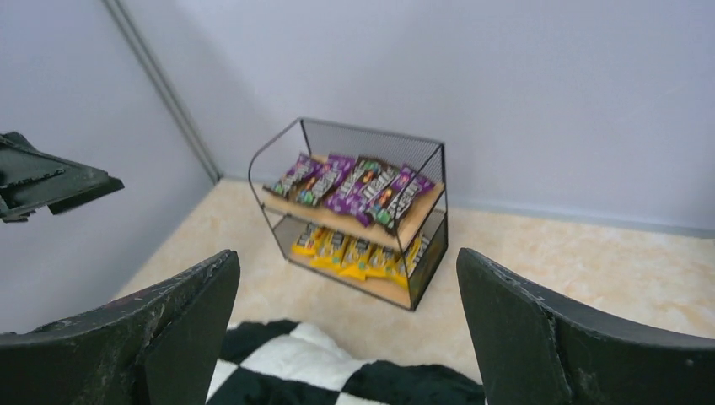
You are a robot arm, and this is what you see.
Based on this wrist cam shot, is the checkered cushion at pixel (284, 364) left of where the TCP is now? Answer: yes
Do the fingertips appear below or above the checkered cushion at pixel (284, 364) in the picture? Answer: above
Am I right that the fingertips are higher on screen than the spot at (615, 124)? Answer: no
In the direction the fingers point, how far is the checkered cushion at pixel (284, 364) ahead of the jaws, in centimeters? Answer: 6 centimeters
